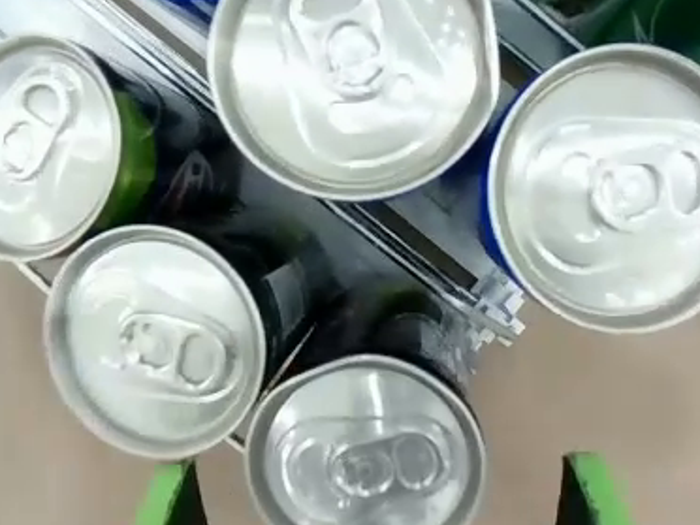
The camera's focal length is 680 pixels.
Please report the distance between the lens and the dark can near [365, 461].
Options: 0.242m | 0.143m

0.143m

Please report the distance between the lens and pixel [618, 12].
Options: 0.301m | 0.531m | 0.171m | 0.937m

0.171m

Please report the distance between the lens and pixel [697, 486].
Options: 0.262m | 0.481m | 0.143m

0.262m

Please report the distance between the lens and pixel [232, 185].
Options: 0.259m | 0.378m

0.259m

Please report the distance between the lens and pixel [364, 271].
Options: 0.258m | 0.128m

0.258m

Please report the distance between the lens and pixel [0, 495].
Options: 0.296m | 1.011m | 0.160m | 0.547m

0.296m

